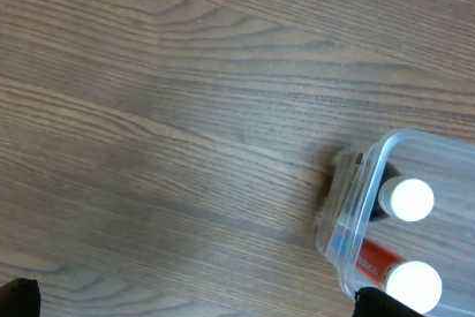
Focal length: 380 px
Q: Is the gripper going to be short of the white cap near (413, 282) even after moving 200 mm in the direction it points? Yes or no?
A: No.
Q: How much lateral travel brings the tool tip in line with the white cap near (413, 282)? Roughly is fine. Tell me briefly.
A: Estimate: 137 mm to the right.
